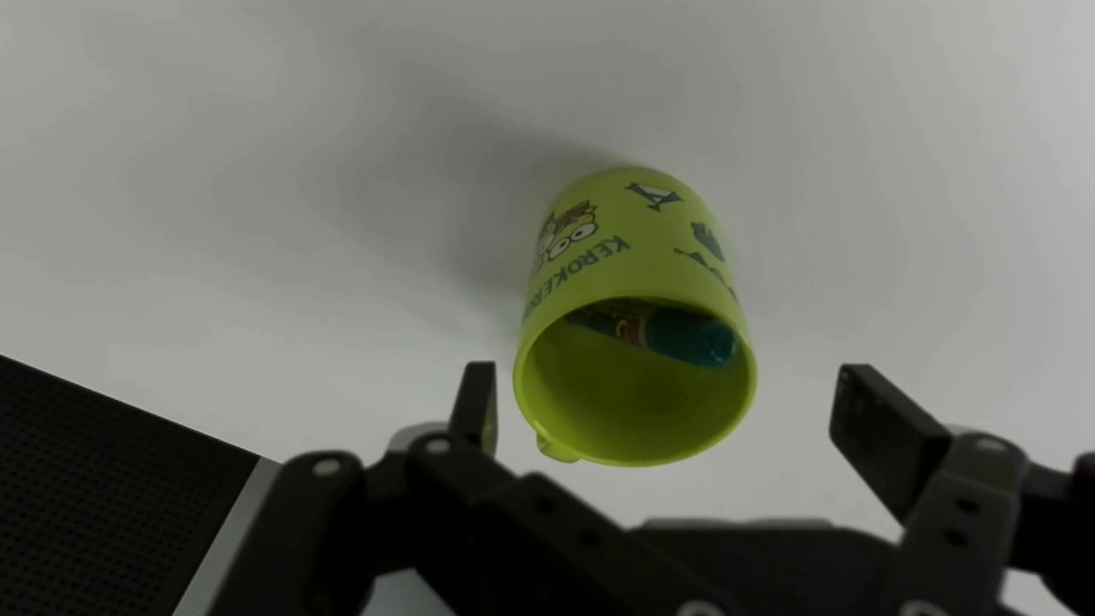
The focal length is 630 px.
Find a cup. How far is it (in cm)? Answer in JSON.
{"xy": [637, 249], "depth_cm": 21.3}
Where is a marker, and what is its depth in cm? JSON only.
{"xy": [689, 337], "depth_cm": 19.8}
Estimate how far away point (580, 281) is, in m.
0.206
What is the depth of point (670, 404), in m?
0.252
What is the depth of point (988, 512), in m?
0.090
